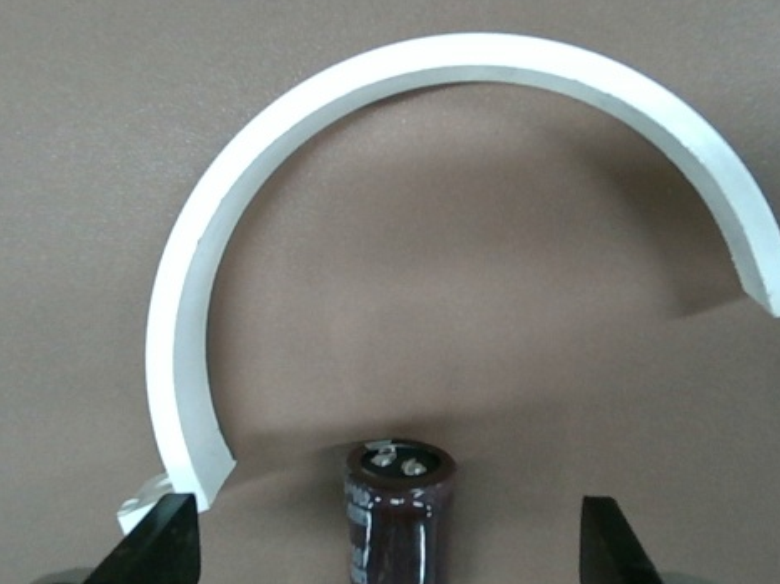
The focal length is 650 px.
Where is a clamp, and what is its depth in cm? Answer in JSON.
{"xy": [472, 57], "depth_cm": 14.5}
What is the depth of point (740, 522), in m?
0.186
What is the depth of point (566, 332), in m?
0.178
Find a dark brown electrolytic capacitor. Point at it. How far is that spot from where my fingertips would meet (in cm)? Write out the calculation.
Where the fingertips would meet: pixel (389, 531), depth ≈ 16.4 cm
Dark brown electrolytic capacitor: pixel (394, 554), depth ≈ 16.3 cm
Forward = object depth − fingertip depth = 16.3 − 16.4 = -0.1 cm
Right of the fingertips ≈ 0.1 cm
Down from the fingertips ≈ 0.5 cm
Total distance = √(forward² + right² + down²) = √((-0.1)² + 0.1² + 0.5²) = 0.5 cm
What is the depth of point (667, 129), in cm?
14.6
